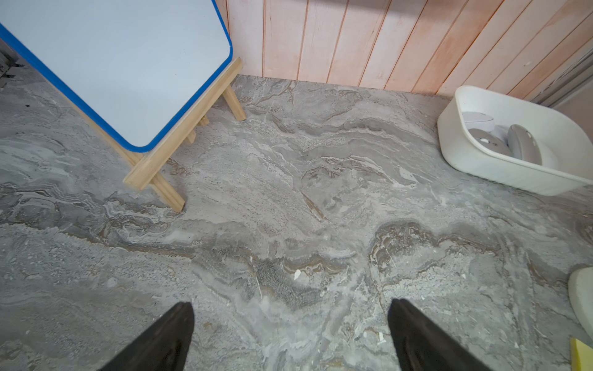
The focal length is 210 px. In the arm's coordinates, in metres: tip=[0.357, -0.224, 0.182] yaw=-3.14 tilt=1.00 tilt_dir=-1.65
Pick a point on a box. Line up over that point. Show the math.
Box: pixel (500, 173)
Where the gripper would land: (272, 313)
Offset right in the image: about 0.371 m
Offset up in the image: about 0.191 m
Image right, in the arm's axes = (cos(yaw), sin(yaw)) = (cos(-3.14), sin(-3.14)) = (-1.000, -0.002)
Image up, in the arm's axes = (-sin(yaw), cos(yaw)) = (0.002, -1.000)
Move = offset right * image right + offset up * image up = 0.371 * (-1.000, -0.002) + 0.191 * (0.002, -1.000) = (-0.371, -0.192) m
Target = tip + move = (0.357, -0.224) + (-0.371, -0.192) = (-0.014, -0.416) m
Length of the move = sqrt((-0.371)^2 + (-0.192)^2) = 0.418 m
Lined up already (within 0.02 m)? 0.418 >= 0.02, so no
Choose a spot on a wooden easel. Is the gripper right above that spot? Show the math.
Wooden easel: pixel (112, 64)
Where the gripper would land: (272, 313)
Offset right in the image: about -0.159 m
Offset up in the image: about 0.180 m
Image right, in the arm's axes = (cos(yaw), sin(yaw)) = (cos(-3.14), sin(-3.14)) = (-1.000, -0.002)
Image up, in the arm's axes = (-sin(yaw), cos(yaw)) = (0.002, -1.000)
Move = offset right * image right + offset up * image up = -0.159 * (-1.000, -0.002) + 0.180 * (0.002, -1.000) = (0.159, -0.180) m
Target = tip + move = (0.357, -0.224) + (0.159, -0.180) = (0.516, -0.404) m
Length of the move = sqrt(0.159^2 + (-0.180)^2) = 0.240 m
Lined up (within 0.02 m)? 0.240 >= 0.02, so no
